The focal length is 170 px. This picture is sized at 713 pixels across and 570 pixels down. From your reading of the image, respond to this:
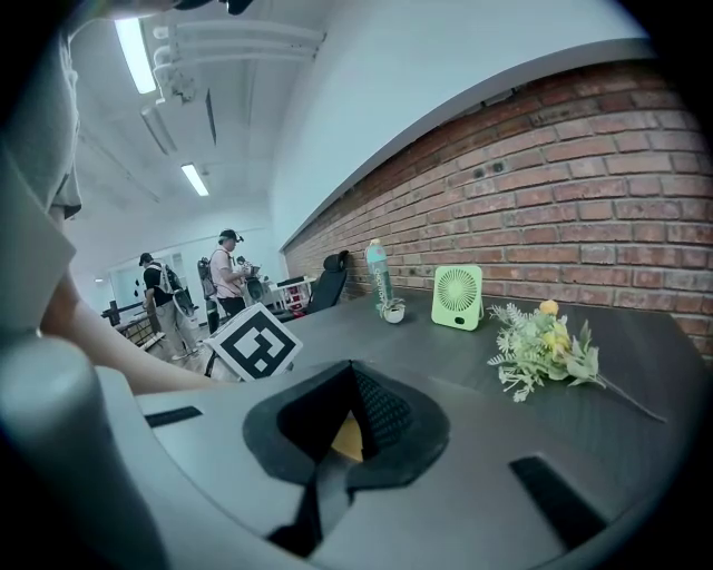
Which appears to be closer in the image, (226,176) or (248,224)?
(226,176)

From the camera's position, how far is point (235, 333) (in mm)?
128

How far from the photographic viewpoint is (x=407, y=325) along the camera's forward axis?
0.486m

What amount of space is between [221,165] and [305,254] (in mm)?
2497

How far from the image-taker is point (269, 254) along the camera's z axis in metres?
4.028

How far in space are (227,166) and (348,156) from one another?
3.235 meters

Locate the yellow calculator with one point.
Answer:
(348, 442)

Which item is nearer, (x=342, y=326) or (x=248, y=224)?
(x=342, y=326)

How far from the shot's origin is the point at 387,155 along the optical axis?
68.6 cm

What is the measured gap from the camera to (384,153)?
664 mm

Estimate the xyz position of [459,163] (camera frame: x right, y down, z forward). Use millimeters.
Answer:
(392, -442, 496)

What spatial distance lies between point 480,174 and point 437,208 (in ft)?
0.730

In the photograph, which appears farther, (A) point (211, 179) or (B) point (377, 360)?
(A) point (211, 179)

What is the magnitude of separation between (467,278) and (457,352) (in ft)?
0.617

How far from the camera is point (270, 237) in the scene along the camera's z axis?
4.010m

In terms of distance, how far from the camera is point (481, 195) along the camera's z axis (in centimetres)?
47.2

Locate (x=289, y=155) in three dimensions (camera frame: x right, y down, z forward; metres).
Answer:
(-0.830, -1.565, 1.731)

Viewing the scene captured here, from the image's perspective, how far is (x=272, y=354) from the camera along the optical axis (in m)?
0.140
